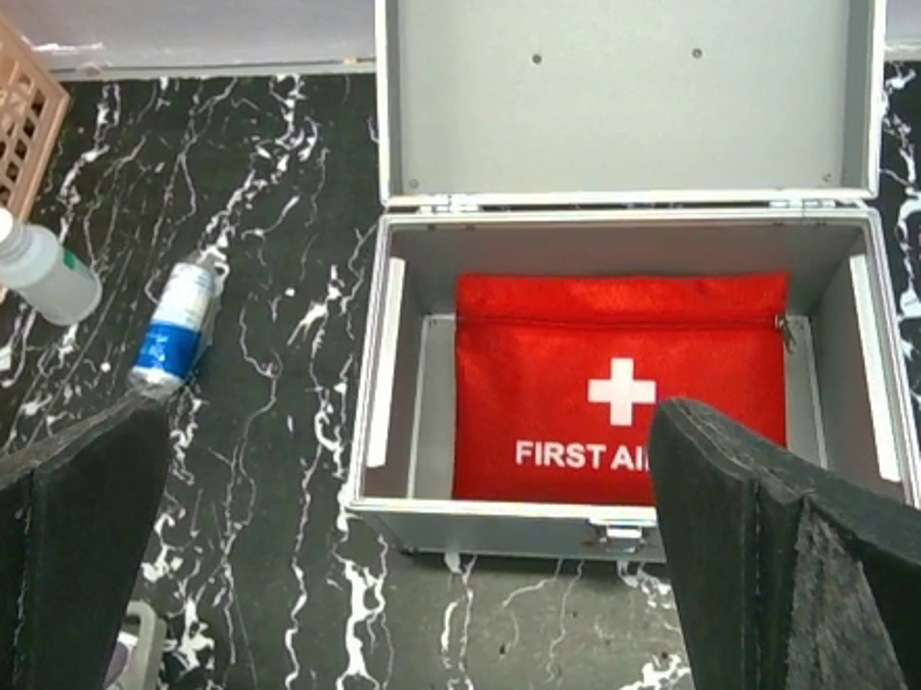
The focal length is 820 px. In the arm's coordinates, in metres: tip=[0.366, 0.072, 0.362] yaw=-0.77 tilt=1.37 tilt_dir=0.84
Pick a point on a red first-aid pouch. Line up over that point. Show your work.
Red first-aid pouch: at (567, 363)
Where the gripper would land: (528, 639)
Gap right in the image ≈ 0.033 m
Gap up in the image ≈ 0.140 m
Image right, in the arm's axes = (cos(yaw), sin(yaw)) = (cos(-0.77), sin(-0.77)) = (0.718, -0.696)
Image up, in the arm's axes = (-sin(yaw), cos(yaw)) = (0.696, 0.718)
Move = gap right × image right + gap up × image up = 0.033 × (0.718, -0.696) + 0.140 × (0.696, 0.718) = (0.121, 0.078) m
Target = tip + move = (0.366, 0.072) + (0.121, 0.078) = (0.487, 0.150) m
Length of the move = √(0.121² + 0.078²) = 0.144 m
Already lined up (within 0.02 m)? 0.144 ≥ 0.02, so no
